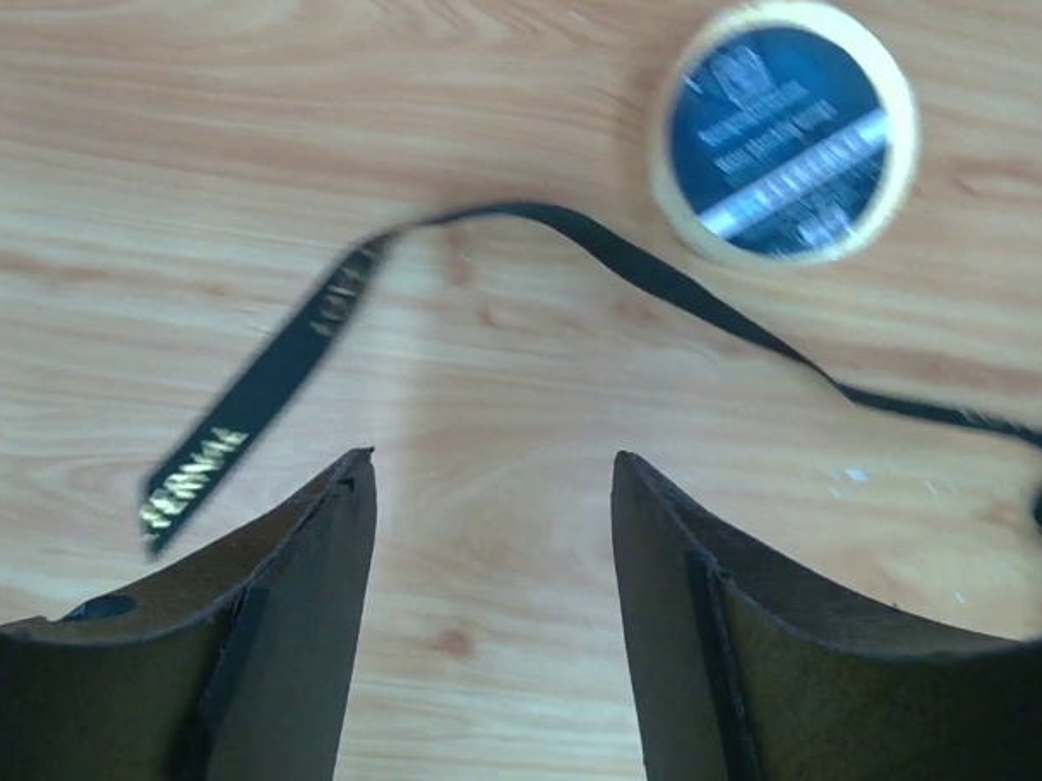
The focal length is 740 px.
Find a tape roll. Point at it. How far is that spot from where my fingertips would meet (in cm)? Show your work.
Where the fingertips would meet: pixel (491, 464), depth ≈ 14.9 cm
Tape roll: pixel (785, 113), depth ≈ 29.5 cm
Ahead = object depth − fingertip depth = 29.5 − 14.9 = 14.6 cm
Right of the fingertips ≈ 11.6 cm
Down from the fingertips ≈ -12.3 cm
Total distance = √(ahead² + right² + down²) = √(14.6² + 11.6² + (-12.3)²) = 22.3 cm
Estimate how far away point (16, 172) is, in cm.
29.9
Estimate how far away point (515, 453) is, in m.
0.32
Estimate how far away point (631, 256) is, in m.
0.33
